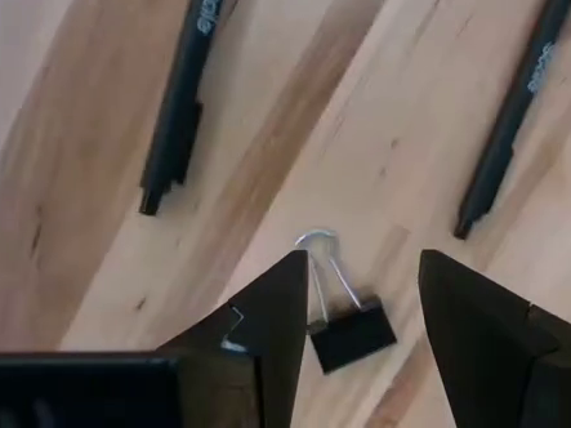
Which way must you shift to be aligned with the black pen at 490,170: left or right?
right
Give the up/down error between the gripper's forward axis and the black binder clip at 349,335, measured in the wrist camera view. Round it.
5 centimeters down
Robot self-check: advance 6.7 centimeters in gripper direction; still short of the black binder clip?
no
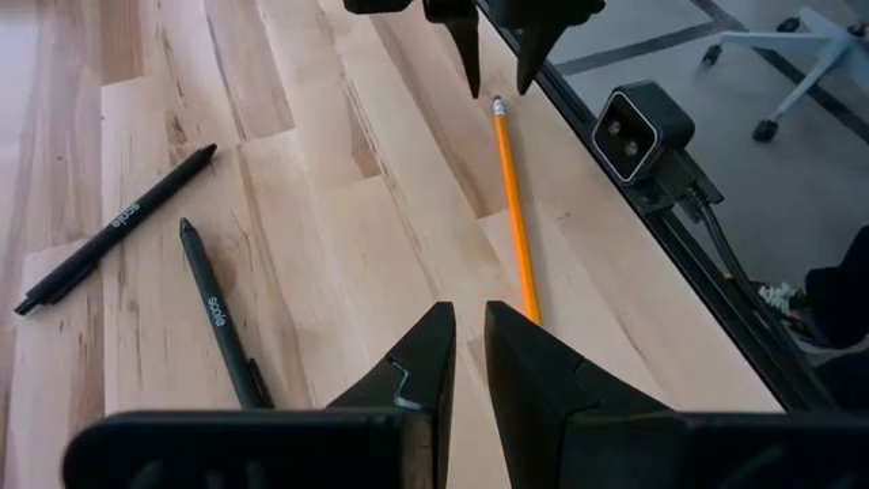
Which way must you shift to be aligned with the orange pencil: left or right?
right
Robot self-check: advance 10 centimeters in gripper direction; still short of the black pen at 74,270?
yes
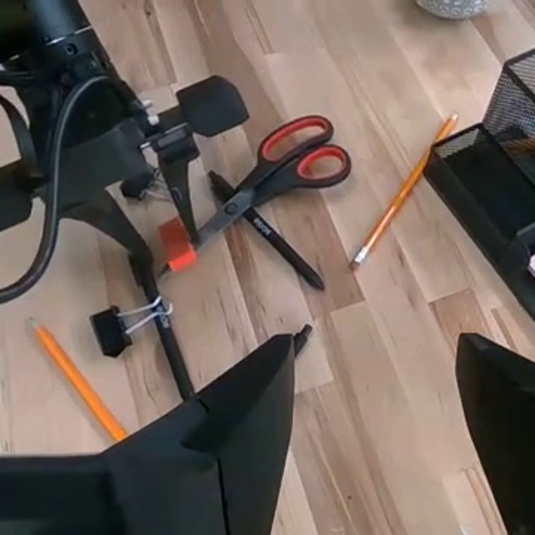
Which way must you shift to be aligned with the scissors: left or right?
left
Robot self-check: advance 50 centimeters in gripper direction; still short of the organizer at 517,193?
no
